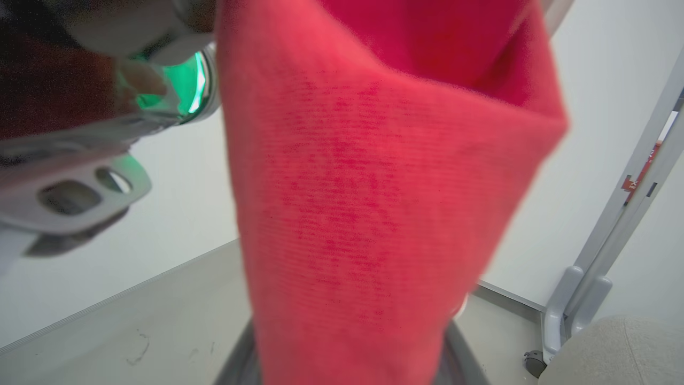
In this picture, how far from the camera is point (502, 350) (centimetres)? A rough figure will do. ~68 centimetres
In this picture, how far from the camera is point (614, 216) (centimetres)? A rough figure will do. ~61 centimetres
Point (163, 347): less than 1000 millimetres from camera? yes
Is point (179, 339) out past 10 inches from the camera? yes
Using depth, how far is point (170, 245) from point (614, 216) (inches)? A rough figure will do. ~45 inches
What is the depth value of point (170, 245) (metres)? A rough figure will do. ~0.71 metres
